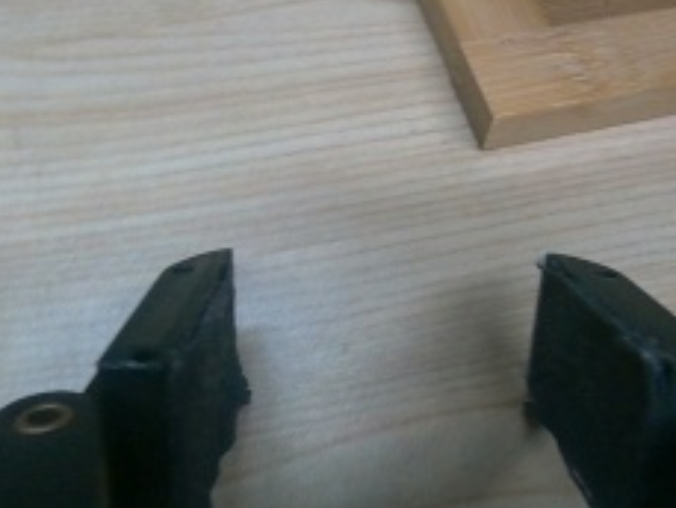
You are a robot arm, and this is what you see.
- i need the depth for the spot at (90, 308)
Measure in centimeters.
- In camera coordinates, the spot at (90, 308) has a depth of 11.4 cm.
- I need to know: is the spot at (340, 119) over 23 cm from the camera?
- No.
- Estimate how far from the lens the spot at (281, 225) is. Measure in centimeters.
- The estimated depth of the spot at (281, 225) from the camera is 12.3 cm.
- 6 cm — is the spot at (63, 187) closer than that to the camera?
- No.
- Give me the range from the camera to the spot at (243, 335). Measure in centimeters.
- From where the picture was taken, the spot at (243, 335) is about 11.2 cm away.
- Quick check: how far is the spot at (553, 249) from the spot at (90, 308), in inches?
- Straight-line distance, the spot at (553, 249) to the spot at (90, 308): 3.4 in.
